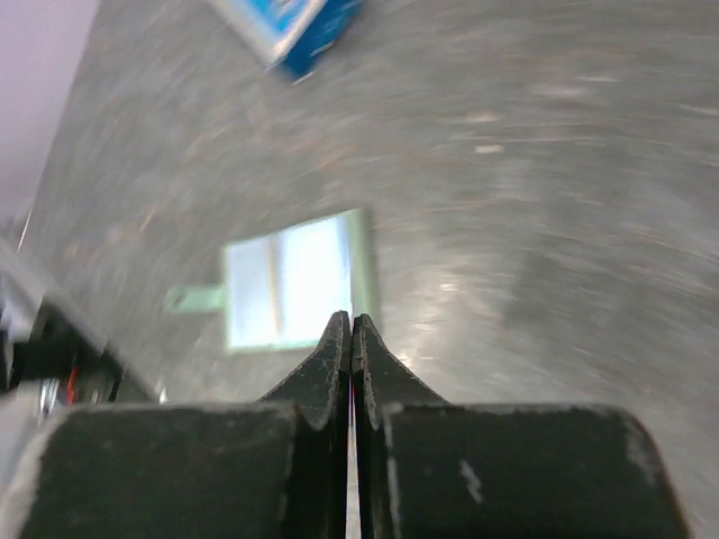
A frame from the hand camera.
How much deeper does point <66, 69> sit in the image than point <438, 225>? 30.5 cm
What's the depth of point <228, 90> in this frame? 44.5 cm
Is it point <401, 153> or point <344, 328> that's farther from the camera? point <401, 153>
